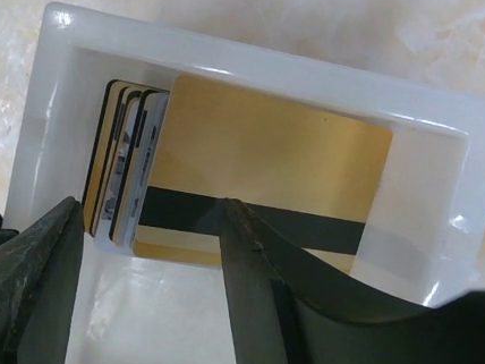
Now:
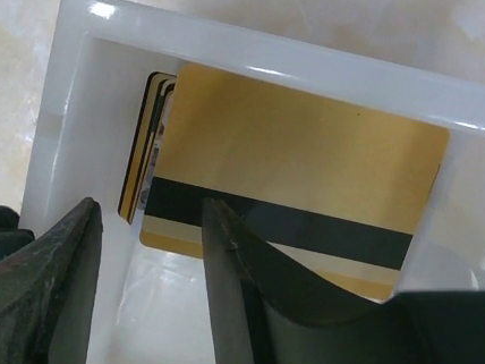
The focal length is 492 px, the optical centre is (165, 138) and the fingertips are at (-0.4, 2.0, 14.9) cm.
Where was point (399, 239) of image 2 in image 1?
[352, 228]
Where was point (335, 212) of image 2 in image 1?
[291, 205]
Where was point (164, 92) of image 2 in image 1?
[126, 99]
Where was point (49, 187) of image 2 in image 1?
[32, 189]
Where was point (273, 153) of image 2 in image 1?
[240, 153]
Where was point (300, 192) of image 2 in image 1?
[263, 187]
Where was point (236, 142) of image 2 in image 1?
[206, 144]
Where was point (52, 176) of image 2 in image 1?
[35, 178]
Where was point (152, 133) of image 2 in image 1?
[114, 141]
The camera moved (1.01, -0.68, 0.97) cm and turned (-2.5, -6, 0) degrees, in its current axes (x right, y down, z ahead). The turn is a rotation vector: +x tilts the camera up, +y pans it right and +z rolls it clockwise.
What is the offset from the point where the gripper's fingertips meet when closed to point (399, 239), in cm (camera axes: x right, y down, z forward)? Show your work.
In image 1: (352, 228)
Lens distortion: small
Corrected for the turn = (352, 228) rotated by (2.5, 6, 0) degrees = (412, 210)
Parallax in y = 210 - 239 = -29 px
Pixels from centre = 210 - 138 = 72 px
Depth = (focal length * move down - pixels from centre * move ahead) / parallax = (492 * (-0.68) - 72 * 0.97) / (-29) = (-334.56 - 69.84) / (-29) = -404.4 / (-29) = 13.9 cm
Right of the camera = (x - centre x) * depth / focal length = (399 - 165) * 13.9 / 492 = 6.6 cm
Down from the camera = (y - centre y) * depth / focal length = (239 - 138) * 13.9 / 492 = 2.9 cm
Offset = (right, down, depth) - fingertips = (6.6, 2.9, 13.9) - (-0.4, 2.0, 14.9) = (7.0, 0.9, -1.0) cm
Between the fingers? no
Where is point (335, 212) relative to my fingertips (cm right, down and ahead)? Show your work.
In image 1: (291, 205)
Lens distortion: small
Corrected for the turn = (291, 205) rotated by (2.5, 6, 0) degrees = (347, 185)
Parallax in y = 185 - 212 = -27 px
Pixels from centre = 185 - 138 = 47 px
Depth = (focal length * move down - pixels from centre * move ahead) / parallax = (492 * (-0.68) - 47 * 0.97) / (-27) = (-334.56 - 45.59) / (-27) = -380.15 / (-27) = 14.1 cm
Right of the camera = (x - centre x) * depth / focal length = (335 - 165) * 14.1 / 492 = 4.9 cm
Down from the camera = (y - centre y) * depth / focal length = (212 - 138) * 14.1 / 492 = 2.1 cm
Offset = (right, down, depth) - fingertips = (4.9, 2.1, 14.1) - (-0.4, 2.0, 14.9) = (5.3, 0.1, -0.8) cm
Between the fingers? no
